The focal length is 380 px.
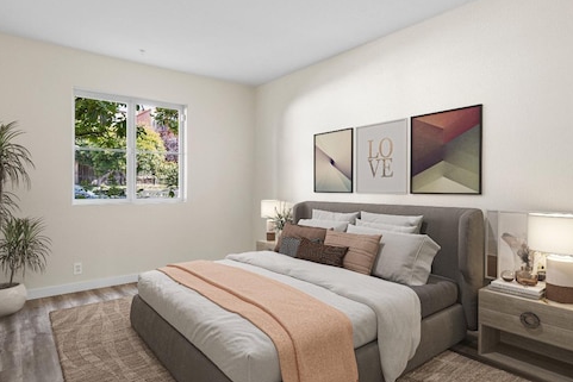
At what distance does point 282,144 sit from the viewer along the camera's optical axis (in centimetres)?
526

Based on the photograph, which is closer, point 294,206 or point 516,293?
point 516,293

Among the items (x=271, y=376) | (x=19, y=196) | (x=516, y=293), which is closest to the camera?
(x=271, y=376)

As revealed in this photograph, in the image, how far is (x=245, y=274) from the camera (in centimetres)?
296

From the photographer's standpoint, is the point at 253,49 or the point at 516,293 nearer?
the point at 516,293

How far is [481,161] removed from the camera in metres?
3.06

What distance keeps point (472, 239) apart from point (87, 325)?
3275 millimetres

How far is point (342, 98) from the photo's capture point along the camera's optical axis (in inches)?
170

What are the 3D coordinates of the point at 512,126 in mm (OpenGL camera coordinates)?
(1756, 499, -2849)

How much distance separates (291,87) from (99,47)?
2263 mm

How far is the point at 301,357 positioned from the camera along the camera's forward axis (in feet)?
6.28

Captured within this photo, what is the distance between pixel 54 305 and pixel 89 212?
105 centimetres

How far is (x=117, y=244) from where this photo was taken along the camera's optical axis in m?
4.71

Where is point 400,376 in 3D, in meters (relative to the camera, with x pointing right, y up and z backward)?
(0.74, -1.19, -2.43)

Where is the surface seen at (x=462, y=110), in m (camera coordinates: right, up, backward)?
(1.50, 0.69, -3.16)

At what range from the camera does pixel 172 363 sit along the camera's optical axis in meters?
2.45

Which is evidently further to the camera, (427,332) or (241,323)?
(427,332)

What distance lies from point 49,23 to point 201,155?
2225mm

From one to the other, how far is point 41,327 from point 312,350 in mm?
2701

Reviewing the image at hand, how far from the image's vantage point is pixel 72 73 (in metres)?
4.37

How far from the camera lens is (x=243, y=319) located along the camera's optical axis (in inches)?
84.2

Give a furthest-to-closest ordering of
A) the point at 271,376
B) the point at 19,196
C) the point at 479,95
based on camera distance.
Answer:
the point at 19,196 → the point at 479,95 → the point at 271,376

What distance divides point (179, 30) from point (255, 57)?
1.00m
